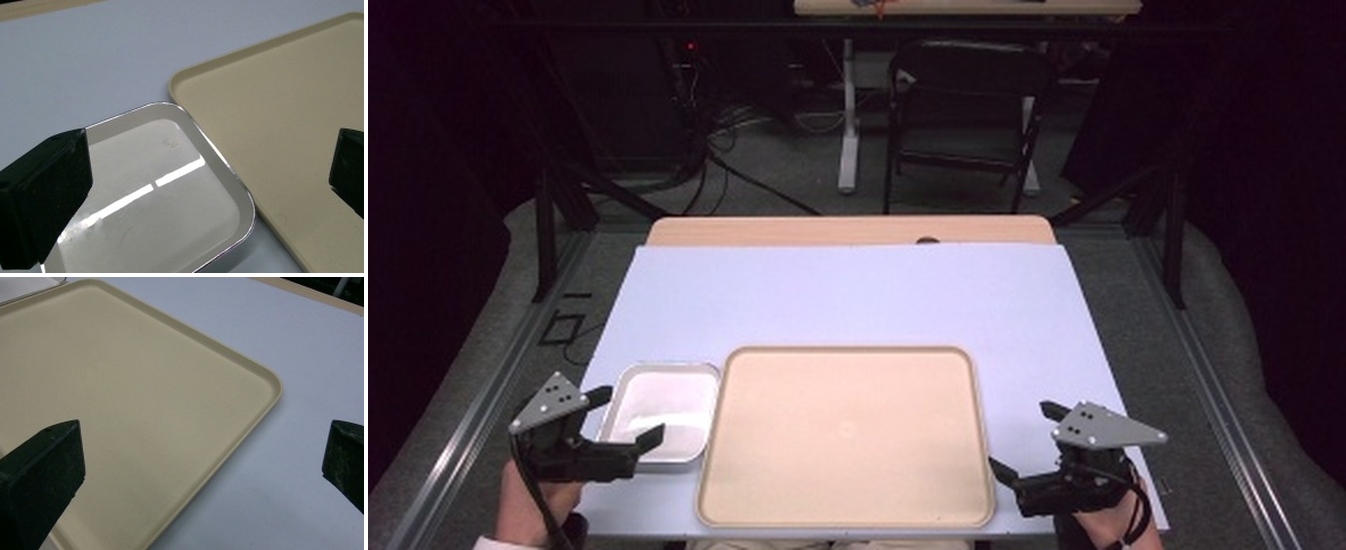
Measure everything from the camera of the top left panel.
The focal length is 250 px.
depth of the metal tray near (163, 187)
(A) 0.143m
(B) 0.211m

(B) 0.211m

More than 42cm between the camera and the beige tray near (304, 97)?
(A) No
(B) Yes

(A) No

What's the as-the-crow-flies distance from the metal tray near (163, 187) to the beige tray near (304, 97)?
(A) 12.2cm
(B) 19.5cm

(B) 19.5cm

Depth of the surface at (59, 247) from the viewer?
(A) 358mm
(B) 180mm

(B) 180mm

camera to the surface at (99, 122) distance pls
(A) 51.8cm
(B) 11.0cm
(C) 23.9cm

(C) 23.9cm

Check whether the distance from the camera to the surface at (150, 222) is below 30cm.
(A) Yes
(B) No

(A) Yes

